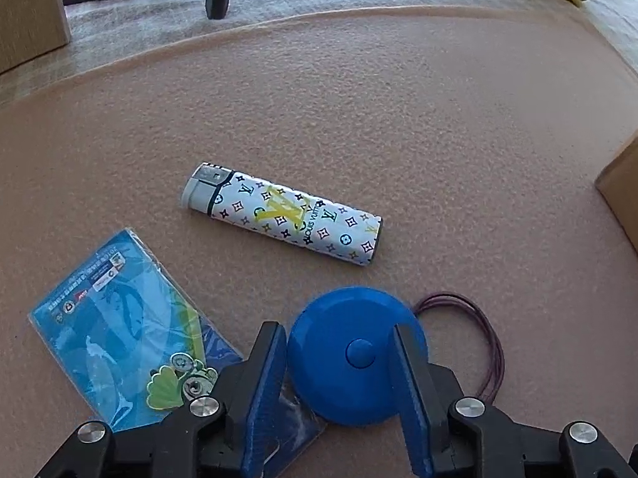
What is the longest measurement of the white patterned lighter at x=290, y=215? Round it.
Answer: Around 8 cm.
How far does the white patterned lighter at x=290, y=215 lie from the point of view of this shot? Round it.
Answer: Around 15 cm.
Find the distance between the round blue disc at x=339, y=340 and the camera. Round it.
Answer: Around 12 cm.
